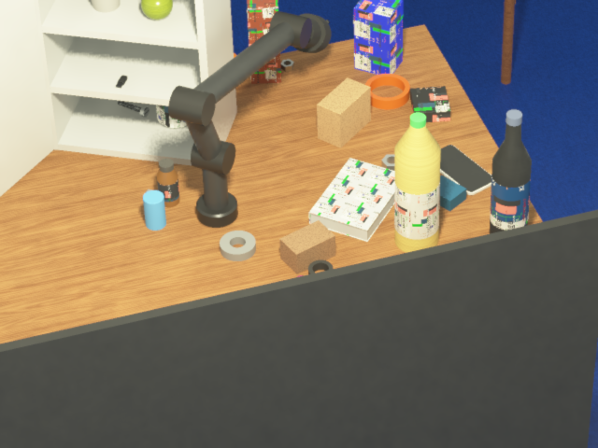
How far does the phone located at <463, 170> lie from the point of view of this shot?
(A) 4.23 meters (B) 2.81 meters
A
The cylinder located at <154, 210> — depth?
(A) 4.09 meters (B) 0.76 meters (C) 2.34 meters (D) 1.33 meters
A
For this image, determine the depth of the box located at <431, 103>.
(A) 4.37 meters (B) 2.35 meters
A
